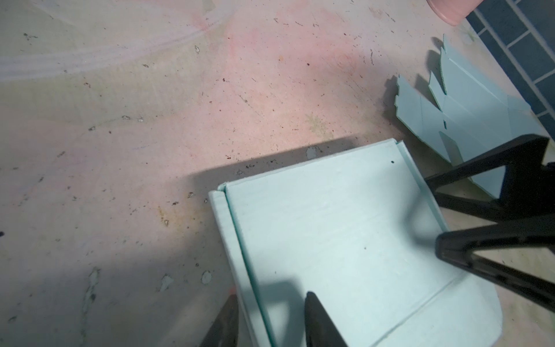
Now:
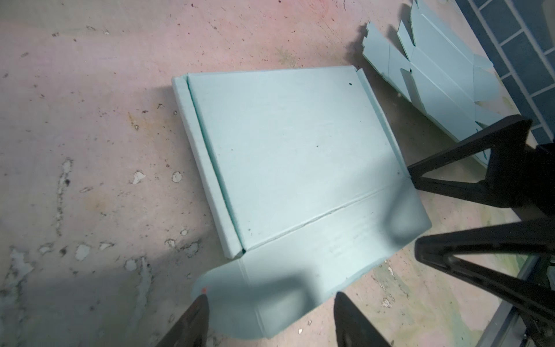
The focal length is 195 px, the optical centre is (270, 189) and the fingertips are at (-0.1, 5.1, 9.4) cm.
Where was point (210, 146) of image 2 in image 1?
[252, 272]
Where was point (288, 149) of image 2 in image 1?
[333, 259]
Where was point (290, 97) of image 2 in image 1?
[332, 190]
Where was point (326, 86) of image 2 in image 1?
[368, 169]
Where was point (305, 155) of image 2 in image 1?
[353, 263]
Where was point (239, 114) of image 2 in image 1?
[280, 222]
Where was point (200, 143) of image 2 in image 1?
[241, 271]
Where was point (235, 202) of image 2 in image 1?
[280, 340]
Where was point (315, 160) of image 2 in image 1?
[364, 267]
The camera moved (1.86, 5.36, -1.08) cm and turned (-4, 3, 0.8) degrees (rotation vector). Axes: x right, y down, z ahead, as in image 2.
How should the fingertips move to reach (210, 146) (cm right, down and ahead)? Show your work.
In image 1: (252, 272)
Lens distortion: small
Without the rotation = (252, 272) rotated by (4, -3, -0.8) degrees = (243, 257)
Shift in y = 257 − 146 = 111 px
Pixels from centre = 257 − 189 = 68 px
Depth = (focal length × move down − pixels from centre × move ahead) ÷ shift = (195 × 5.36 − 68 × (-1.08)) ÷ 111 = (1045.2 − (-73.44)) ÷ 111 = 1118.64 ÷ 111 = 10.1 cm
Right of the camera = (x − centre x) × depth ÷ focal length = (210 − 270) × 10.1 ÷ 195 = -3.1 cm
Down from the camera = (y − centre y) × depth ÷ focal length = (146 − 189) × 10.1 ÷ 195 = -2.2 cm
Offset = (right, down, depth) − fingertips = (-3.1, -2.2, 10.1) − (-0.1, 5.1, 9.4) = (-3.0, -7.3, 0.7) cm
Would the fingertips close on that exact spot? no
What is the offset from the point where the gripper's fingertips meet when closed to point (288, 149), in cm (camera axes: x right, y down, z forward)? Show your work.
In image 1: (333, 259)
Lens distortion: small
Without the rotation = (333, 259) rotated by (4, -3, -0.8) degrees = (322, 242)
Shift in y = 242 − 149 = 93 px
Pixels from centre = 242 − 189 = 53 px
Depth = (focal length × move down − pixels from centre × move ahead) ÷ shift = (195 × 5.36 − 53 × (-1.08)) ÷ 93 = (1045.2 − (-57.24)) ÷ 93 = 1102.44 ÷ 93 = 11.9 cm
Right of the camera ≈ 1.1 cm
Down from the camera ≈ -2.2 cm
Offset = (right, down, depth) − fingertips = (1.1, -2.2, 11.9) − (-0.1, 5.1, 9.4) = (1.2, -7.3, 2.5) cm
Would the fingertips close on that exact spot? no
